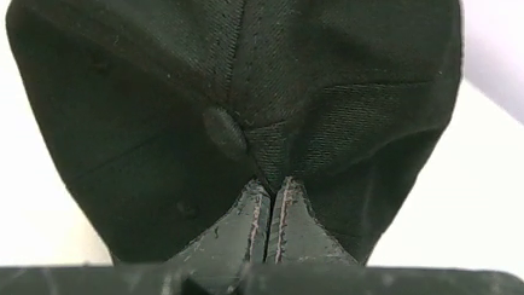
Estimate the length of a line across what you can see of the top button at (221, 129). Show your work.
Physical size ≈ 1.8 cm
Opposite edges: (207, 107), (241, 159)
Size in the image = √((241 − 207)² + (159 − 107)²) = 62 px
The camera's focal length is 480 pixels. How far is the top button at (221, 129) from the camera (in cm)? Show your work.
Depth = focal length × physical size / size in the image = 480 × 1.8 / 62 = 13.9 cm
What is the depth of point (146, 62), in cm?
14.4
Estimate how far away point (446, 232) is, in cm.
48.8
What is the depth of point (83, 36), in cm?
15.4
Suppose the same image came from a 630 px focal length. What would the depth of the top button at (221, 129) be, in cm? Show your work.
Depth = focal length × physical size / size in the image = 630 × 1.8 / 62 = 18.3 cm
